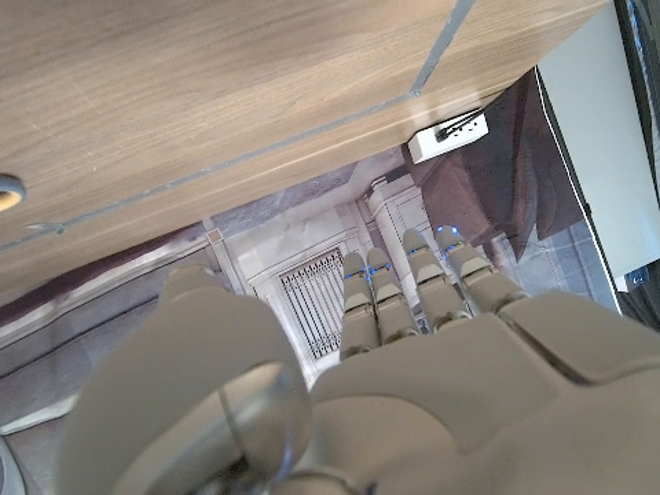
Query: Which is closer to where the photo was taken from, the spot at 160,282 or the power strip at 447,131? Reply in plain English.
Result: Looks like the power strip at 447,131.
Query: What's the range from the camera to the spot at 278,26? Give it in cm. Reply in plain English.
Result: 18.3 cm from the camera.
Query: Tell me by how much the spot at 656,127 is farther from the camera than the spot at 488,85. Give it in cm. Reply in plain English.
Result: The spot at 656,127 sits 79.5 cm further back.
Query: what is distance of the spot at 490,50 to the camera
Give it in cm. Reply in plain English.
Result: 33.0 cm, roughly.
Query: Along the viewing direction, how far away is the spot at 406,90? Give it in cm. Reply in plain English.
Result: I'd estimate 35.2 cm.
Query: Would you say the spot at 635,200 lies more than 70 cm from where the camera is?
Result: Yes.
